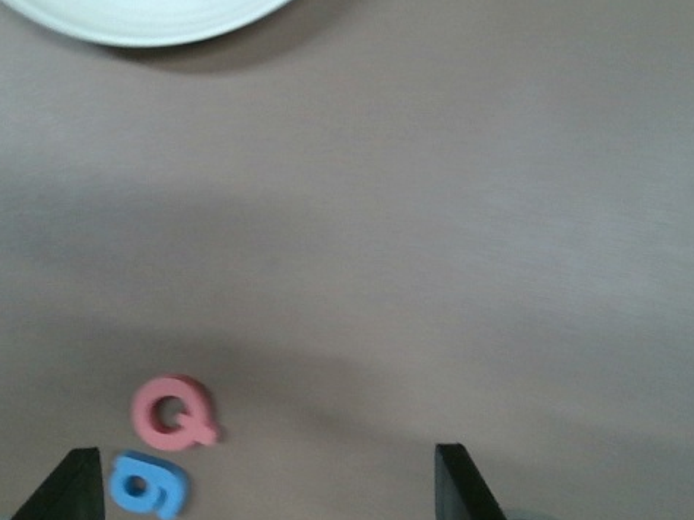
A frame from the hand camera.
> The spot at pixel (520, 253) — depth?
Looks like 25.1 cm.
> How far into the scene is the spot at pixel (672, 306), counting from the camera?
The camera is 25.2 cm from the spot at pixel (672, 306).
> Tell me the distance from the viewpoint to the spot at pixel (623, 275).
Approximately 25.1 cm.
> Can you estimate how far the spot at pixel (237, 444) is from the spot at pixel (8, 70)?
Looks like 20.1 cm.
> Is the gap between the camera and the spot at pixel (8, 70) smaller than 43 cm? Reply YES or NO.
YES
